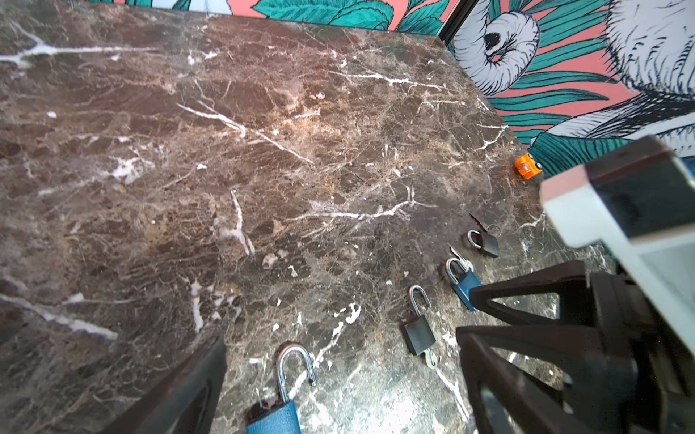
Suppose the black padlock at pixel (x=486, y=243) gets towed away from the blue padlock at pixel (x=286, y=415). Which side of the black padlock at pixel (x=486, y=243) is at the back, left or right? Format: JSON
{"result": "left"}

Suppose a depth-based mist overlay is applied to the picture. Which of the black padlock at pixel (x=486, y=243) or the blue padlock at pixel (x=286, y=415) would be hidden more by the mist? Format: JSON
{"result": "the black padlock"}

Which way does the black padlock at pixel (x=486, y=243) slide in the picture if it's pulled toward the blue padlock at pixel (x=286, y=415), left or right? Format: JSON
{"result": "left"}

